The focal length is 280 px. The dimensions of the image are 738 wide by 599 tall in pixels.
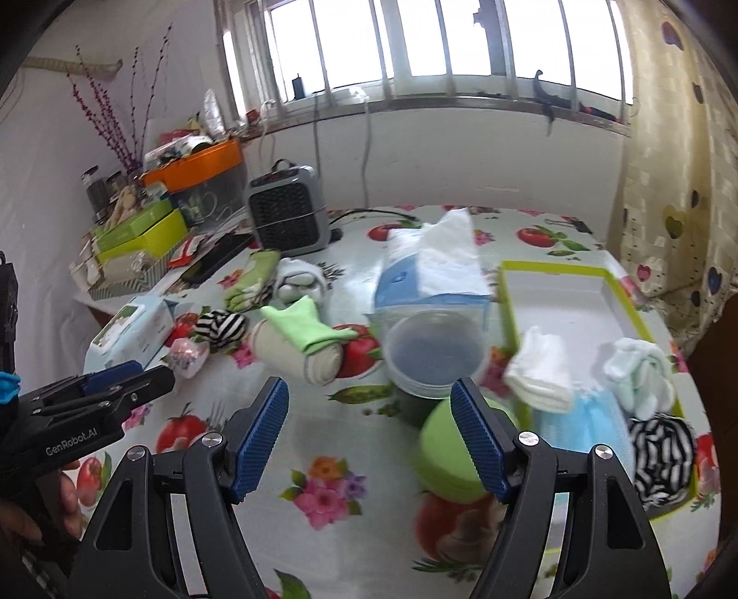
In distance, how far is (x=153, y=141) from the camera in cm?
51.1

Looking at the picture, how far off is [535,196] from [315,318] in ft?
1.869

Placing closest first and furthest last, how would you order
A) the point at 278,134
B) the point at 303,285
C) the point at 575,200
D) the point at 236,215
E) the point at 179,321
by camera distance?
the point at 303,285
the point at 179,321
the point at 575,200
the point at 278,134
the point at 236,215

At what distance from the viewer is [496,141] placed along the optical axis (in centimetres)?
47.7

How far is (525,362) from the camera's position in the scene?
0.505 ft

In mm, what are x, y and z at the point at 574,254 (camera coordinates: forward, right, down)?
(340, 313, -84)

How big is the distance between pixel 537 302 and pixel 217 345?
0.360 meters

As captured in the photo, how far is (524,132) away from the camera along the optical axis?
44.0 cm

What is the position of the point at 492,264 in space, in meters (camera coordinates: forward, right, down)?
(0.344, 0.164, -0.059)

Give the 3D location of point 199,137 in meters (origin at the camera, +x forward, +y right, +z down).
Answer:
(0.544, -0.436, -0.448)

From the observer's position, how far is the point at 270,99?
0.567 metres

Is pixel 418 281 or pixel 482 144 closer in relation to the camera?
pixel 418 281

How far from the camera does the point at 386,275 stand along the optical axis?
239 millimetres

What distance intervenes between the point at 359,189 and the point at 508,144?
14.56 inches

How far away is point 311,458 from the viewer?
0.610 feet

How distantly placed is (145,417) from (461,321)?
1.074 ft

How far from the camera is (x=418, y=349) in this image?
7.01 inches

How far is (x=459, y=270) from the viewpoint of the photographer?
22.8 centimetres

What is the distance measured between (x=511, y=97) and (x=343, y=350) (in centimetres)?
60.2

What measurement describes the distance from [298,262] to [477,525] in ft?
0.997

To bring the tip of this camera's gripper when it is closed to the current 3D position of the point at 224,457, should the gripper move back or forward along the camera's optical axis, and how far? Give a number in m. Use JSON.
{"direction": "back", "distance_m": 0.061}

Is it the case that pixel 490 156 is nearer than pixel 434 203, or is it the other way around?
pixel 490 156

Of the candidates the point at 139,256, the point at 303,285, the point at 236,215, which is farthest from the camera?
the point at 236,215

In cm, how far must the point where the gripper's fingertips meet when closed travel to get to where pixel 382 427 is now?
8.8

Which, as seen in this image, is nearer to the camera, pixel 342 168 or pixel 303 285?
pixel 303 285

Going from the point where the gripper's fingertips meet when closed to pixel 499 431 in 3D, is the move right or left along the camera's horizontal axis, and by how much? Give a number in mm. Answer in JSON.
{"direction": "right", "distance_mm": 41}

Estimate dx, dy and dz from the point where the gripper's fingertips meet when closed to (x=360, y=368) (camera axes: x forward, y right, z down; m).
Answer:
(0.117, -0.007, 0.015)
